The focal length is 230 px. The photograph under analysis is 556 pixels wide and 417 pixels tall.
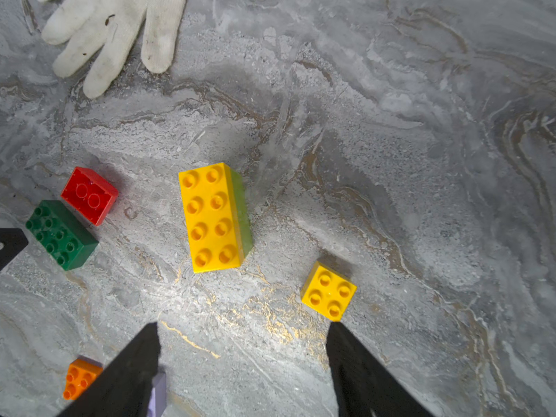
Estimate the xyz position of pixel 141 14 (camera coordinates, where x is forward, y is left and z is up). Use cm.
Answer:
(21.1, 13.6, 18.0)

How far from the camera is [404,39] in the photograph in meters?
0.218

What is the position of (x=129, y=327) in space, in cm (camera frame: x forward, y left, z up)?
(21.5, 14.9, -11.0)

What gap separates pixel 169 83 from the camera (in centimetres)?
21.7

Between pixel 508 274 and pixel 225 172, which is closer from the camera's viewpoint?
pixel 225 172

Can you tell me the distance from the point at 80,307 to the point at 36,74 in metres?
0.239

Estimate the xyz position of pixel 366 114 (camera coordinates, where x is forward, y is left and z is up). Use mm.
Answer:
(217, -75, 78)

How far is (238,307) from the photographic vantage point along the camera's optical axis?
0.704ft

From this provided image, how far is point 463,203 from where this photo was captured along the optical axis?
8.53 inches

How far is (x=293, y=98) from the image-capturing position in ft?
0.712

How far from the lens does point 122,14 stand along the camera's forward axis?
209mm

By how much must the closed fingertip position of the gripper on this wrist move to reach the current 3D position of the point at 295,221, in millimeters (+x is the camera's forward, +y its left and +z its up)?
(120, -27, 38)

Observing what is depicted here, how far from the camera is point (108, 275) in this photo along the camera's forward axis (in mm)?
215

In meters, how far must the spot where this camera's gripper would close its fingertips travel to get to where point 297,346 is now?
0.139

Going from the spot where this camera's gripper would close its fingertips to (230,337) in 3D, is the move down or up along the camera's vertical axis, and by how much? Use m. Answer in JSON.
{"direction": "down", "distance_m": 0.063}

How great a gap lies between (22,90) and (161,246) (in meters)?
0.226

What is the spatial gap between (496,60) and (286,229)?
0.217m

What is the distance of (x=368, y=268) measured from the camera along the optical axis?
0.215 metres

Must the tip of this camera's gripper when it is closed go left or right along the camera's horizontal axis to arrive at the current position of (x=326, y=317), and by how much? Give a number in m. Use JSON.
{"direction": "right", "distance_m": 0.053}

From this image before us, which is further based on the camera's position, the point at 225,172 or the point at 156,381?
the point at 156,381

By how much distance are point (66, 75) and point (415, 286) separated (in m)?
0.381

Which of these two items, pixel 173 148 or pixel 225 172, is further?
pixel 173 148

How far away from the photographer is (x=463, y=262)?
0.216m

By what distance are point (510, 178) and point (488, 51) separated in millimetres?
99
